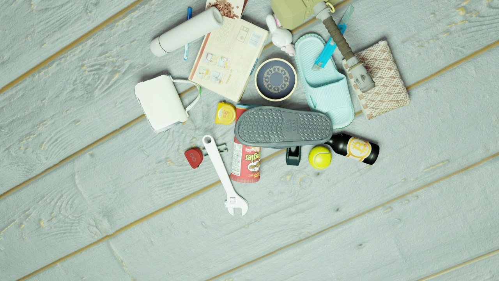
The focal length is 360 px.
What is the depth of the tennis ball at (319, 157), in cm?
100.3
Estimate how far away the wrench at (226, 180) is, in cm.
106.0
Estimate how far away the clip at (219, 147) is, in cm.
105.9
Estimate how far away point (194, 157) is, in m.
1.056
